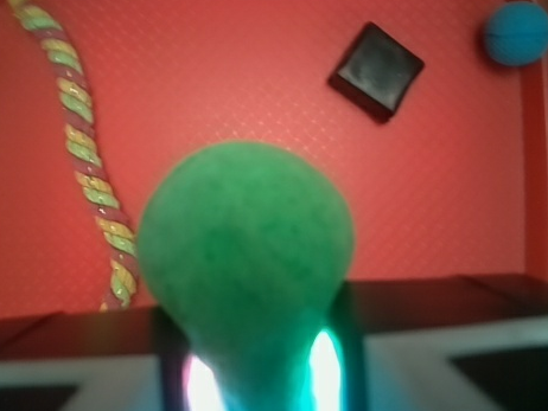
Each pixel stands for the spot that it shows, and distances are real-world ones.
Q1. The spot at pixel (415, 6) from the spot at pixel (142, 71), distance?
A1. approx. 7.7 inches

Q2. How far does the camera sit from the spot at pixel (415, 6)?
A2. approx. 10.5 inches

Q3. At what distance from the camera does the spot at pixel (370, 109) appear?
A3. approx. 10.2 inches

